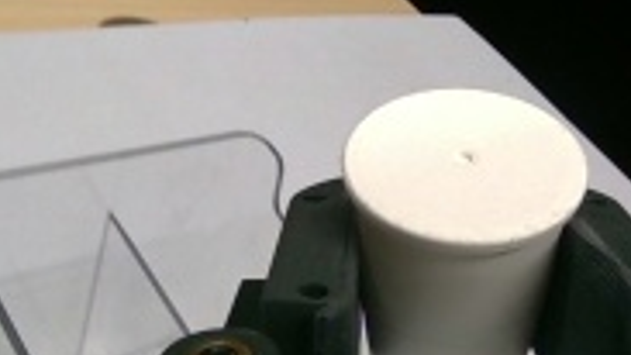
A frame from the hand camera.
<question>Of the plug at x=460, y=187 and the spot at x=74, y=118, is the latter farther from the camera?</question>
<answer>Yep.</answer>
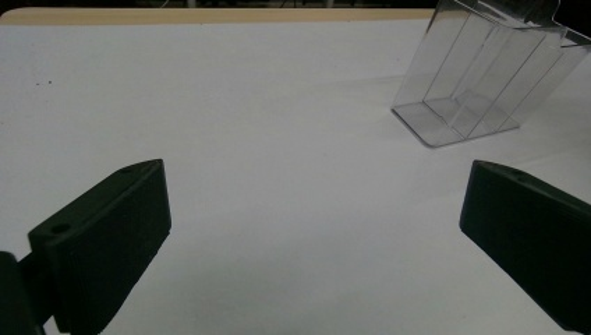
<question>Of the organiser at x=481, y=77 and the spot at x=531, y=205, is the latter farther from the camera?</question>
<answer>Nope.</answer>
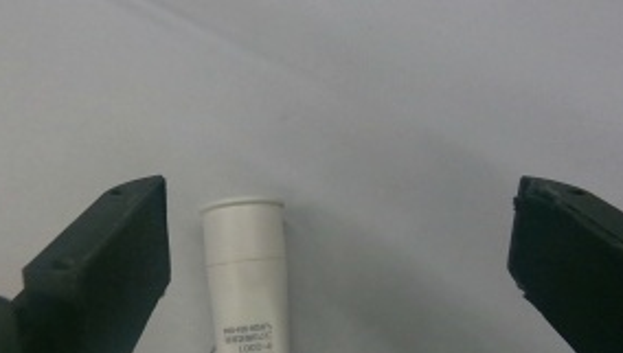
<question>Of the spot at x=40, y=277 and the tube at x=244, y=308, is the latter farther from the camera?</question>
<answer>Yep.</answer>
